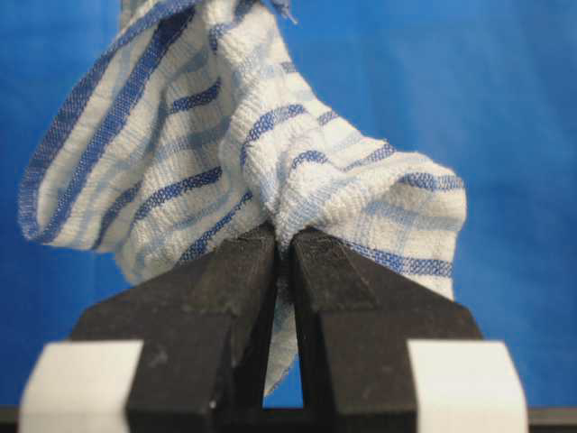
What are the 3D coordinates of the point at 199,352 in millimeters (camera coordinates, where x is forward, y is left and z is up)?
(84, 12, -21)

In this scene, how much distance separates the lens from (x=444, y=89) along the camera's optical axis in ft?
1.911

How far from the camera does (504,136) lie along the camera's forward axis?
1.823 feet

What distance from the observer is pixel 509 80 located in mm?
580

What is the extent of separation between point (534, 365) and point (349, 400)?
0.452 metres

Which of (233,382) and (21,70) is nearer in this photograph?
(233,382)

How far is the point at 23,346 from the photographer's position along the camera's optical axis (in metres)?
0.507

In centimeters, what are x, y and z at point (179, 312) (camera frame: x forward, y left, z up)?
(9.3, 1.6, -1.6)

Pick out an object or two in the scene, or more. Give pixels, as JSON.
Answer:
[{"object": "towel", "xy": [226, 153]}]

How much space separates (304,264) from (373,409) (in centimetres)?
4.9

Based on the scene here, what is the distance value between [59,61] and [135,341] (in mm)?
627

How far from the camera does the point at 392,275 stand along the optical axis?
110 millimetres

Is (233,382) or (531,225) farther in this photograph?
(531,225)

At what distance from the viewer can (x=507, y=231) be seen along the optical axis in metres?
0.518

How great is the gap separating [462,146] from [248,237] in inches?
18.11

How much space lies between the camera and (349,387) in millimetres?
75

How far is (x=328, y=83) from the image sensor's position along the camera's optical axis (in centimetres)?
59.7

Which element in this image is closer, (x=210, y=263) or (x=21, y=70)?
(x=210, y=263)
